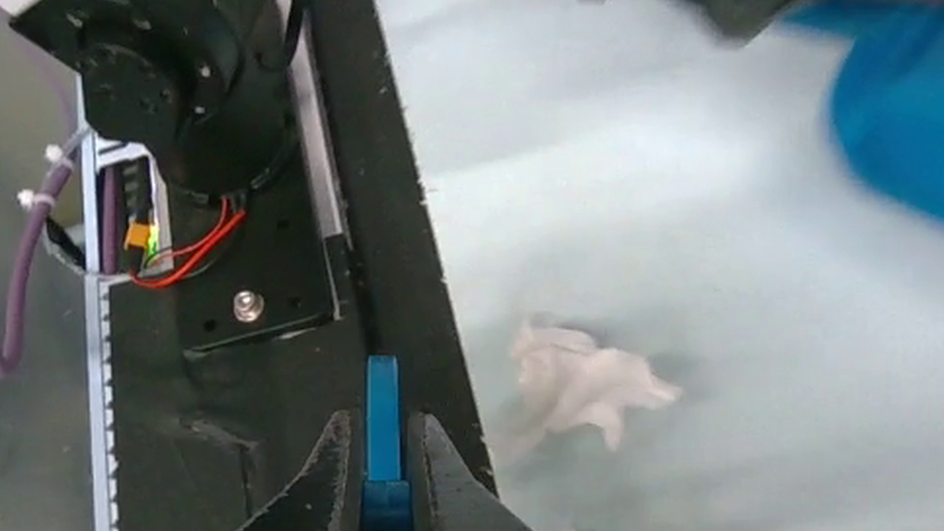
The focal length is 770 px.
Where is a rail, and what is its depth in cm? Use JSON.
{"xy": [387, 223], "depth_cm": 35.9}
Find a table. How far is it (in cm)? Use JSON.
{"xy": [640, 223], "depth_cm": 32.8}
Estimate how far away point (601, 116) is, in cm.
35.1
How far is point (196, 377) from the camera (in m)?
0.340
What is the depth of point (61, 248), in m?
0.384
